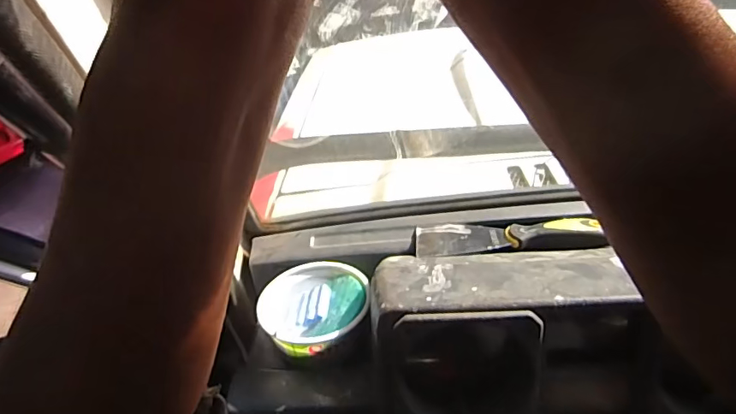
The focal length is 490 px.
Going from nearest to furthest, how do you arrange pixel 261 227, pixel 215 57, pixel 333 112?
pixel 215 57 < pixel 261 227 < pixel 333 112

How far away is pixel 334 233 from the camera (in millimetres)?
575

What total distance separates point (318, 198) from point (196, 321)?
0.649m

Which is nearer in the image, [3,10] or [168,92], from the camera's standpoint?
[168,92]

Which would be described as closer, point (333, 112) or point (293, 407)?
point (293, 407)

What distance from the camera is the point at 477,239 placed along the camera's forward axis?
52.2 centimetres

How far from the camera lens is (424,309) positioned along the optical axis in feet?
1.248

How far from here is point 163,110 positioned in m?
0.112

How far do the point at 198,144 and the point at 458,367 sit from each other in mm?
383

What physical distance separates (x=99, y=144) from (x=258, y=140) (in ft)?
0.134

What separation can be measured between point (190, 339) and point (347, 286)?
354 millimetres

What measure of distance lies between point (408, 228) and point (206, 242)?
16.80 inches

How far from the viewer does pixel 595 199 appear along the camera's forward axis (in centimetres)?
15.0

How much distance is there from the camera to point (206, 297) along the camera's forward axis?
0.162 meters

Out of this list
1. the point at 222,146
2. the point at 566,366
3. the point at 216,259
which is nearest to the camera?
the point at 222,146

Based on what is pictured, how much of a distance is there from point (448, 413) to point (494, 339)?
0.255 feet

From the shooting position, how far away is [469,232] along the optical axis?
535mm

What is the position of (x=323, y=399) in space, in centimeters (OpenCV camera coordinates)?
(-4.2, 18.2, 46.0)

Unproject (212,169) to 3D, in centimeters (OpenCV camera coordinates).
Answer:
(-4.2, -1.0, 13.3)

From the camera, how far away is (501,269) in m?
0.434

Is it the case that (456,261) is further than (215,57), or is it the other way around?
(456,261)

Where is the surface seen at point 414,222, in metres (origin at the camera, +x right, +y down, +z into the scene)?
(0.054, 0.018, 0.570)

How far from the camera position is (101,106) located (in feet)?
0.377
